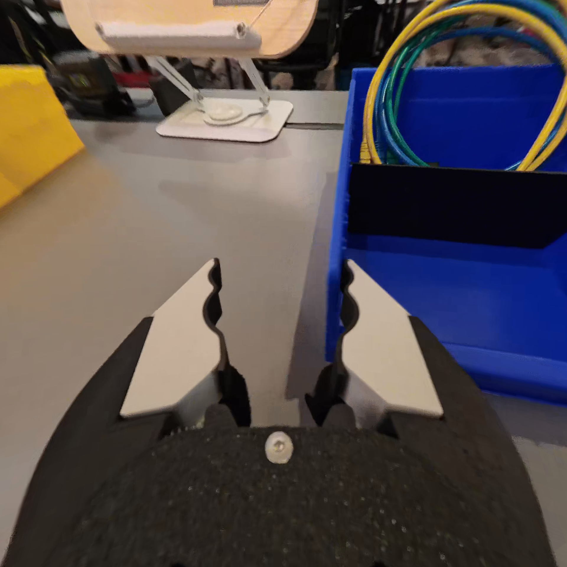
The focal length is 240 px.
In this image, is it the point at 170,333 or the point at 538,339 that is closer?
the point at 170,333

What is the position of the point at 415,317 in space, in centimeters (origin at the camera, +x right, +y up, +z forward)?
(4.9, -1.3, 8.9)

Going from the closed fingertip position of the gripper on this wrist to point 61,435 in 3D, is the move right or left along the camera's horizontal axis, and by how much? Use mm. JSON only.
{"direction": "left", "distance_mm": 51}

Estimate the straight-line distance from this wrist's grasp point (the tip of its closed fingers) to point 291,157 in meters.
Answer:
0.268

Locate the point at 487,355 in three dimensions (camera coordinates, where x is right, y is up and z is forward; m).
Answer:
(0.110, -0.039, 0.129)

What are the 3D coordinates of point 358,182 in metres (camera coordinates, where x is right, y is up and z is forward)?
(0.064, 0.086, 0.203)

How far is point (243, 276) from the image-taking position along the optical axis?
232 mm

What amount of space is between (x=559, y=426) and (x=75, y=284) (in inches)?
15.80

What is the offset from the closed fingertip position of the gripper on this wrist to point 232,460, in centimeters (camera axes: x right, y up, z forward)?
(-0.9, -5.0, -10.5)

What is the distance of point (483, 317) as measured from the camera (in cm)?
19.3

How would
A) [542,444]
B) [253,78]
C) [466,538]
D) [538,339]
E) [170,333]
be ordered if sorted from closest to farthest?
[466,538] < [170,333] < [542,444] < [538,339] < [253,78]

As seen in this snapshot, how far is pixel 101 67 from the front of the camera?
1.462 feet

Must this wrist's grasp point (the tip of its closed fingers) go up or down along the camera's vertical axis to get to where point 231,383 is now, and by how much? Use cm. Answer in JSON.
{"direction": "down", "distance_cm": 8.9}

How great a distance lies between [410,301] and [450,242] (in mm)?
89

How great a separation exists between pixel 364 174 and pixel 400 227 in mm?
72

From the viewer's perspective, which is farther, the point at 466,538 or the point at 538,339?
the point at 538,339

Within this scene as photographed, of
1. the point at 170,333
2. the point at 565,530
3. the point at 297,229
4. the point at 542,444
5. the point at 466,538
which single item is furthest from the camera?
the point at 297,229

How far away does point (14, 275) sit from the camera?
0.809 feet

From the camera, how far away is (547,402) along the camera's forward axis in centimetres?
13.9

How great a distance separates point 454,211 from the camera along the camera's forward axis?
20.9 centimetres

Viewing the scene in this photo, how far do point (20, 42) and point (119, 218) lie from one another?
4.189ft

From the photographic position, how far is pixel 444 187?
19.3 centimetres

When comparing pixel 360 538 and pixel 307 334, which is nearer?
pixel 360 538

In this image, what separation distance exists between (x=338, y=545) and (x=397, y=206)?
0.230 metres

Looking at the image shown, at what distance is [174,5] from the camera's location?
286 mm

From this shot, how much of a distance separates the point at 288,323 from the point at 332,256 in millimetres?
100

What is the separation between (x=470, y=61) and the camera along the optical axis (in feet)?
8.325
